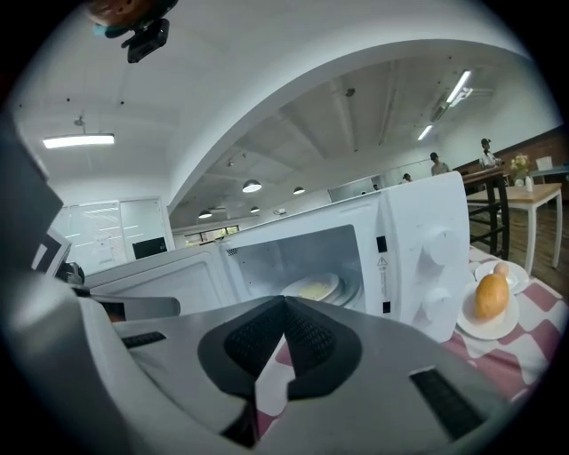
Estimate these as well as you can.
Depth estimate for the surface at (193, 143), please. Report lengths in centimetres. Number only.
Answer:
161.0
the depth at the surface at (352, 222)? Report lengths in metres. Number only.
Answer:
0.165
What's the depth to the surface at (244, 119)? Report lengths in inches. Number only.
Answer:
43.1
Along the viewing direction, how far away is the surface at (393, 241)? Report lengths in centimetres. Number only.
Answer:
12.7
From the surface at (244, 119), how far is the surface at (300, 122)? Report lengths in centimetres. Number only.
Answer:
202.4
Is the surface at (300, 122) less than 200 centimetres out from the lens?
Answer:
No.
